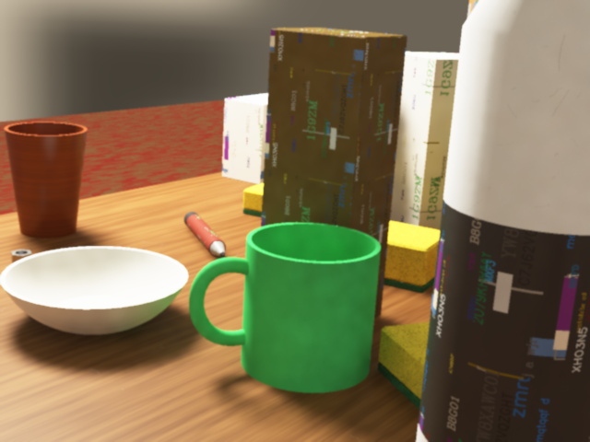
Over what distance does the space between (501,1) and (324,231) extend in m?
0.27

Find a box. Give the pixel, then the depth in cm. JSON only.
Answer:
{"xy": [333, 131], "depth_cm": 57.1}

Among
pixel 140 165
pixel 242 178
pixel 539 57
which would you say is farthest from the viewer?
pixel 140 165

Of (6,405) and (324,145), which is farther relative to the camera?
(324,145)

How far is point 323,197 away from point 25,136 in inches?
12.56

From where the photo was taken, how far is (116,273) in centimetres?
66.2

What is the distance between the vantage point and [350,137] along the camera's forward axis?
1.852ft

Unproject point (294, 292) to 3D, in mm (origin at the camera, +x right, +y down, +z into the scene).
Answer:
(0, 43, 507)

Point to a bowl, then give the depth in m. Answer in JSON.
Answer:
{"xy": [94, 287], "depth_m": 0.654}

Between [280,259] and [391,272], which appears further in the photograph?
[391,272]

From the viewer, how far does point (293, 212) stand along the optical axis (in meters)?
0.60

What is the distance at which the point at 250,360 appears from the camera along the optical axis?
21.24 inches

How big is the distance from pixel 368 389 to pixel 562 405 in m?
0.19

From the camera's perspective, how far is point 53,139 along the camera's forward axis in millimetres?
759

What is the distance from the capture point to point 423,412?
40.4cm

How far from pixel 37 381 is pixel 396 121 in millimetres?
305

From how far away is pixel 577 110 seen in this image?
0.33m

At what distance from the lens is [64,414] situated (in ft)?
1.57

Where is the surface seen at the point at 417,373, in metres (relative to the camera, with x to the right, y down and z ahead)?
(0.075, 0.093, 0.510)
